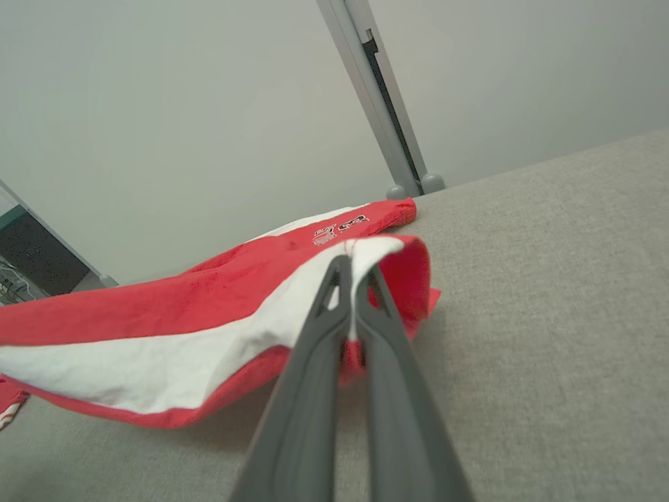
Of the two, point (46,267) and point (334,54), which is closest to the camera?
point (334,54)

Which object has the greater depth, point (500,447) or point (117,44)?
point (117,44)

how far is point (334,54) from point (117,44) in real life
15.0 inches

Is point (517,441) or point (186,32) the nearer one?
point (517,441)

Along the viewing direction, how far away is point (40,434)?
12.1 inches

